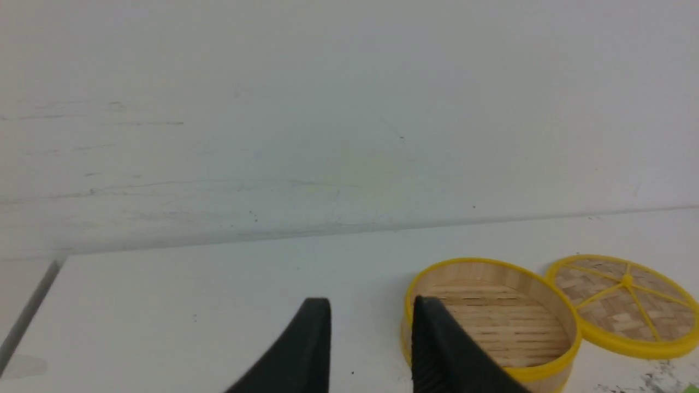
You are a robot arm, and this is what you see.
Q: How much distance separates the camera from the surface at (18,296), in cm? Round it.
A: 73 cm
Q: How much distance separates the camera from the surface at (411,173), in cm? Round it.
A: 86 cm
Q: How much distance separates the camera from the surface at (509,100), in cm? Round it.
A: 82 cm
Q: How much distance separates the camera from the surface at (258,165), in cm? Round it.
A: 79 cm
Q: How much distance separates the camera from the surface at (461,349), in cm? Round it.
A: 9 cm
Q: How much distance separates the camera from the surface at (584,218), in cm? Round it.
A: 98 cm
